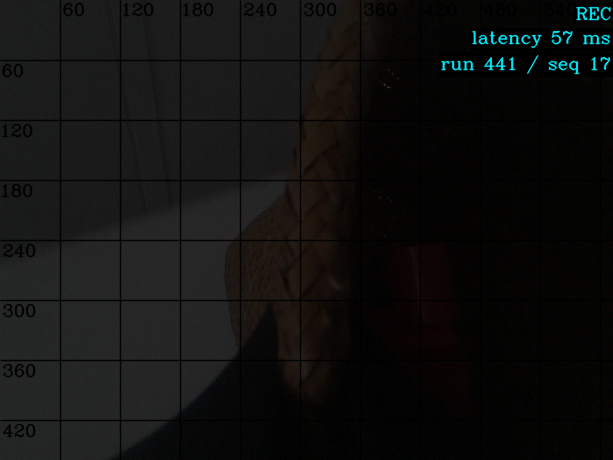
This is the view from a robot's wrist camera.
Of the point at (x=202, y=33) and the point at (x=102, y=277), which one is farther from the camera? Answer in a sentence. Ranking the point at (x=102, y=277) and the point at (x=202, y=33) by depth, the farther comes out as the point at (x=202, y=33).
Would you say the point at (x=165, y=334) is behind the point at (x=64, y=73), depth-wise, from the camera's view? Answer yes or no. No
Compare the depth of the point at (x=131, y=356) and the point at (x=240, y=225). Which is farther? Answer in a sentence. Out of the point at (x=131, y=356) and the point at (x=240, y=225), the one further from the camera is the point at (x=240, y=225).
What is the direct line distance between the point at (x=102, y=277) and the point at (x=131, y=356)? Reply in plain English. Straight-line distance, the point at (x=102, y=277) to the point at (x=131, y=356): 0.13 m.
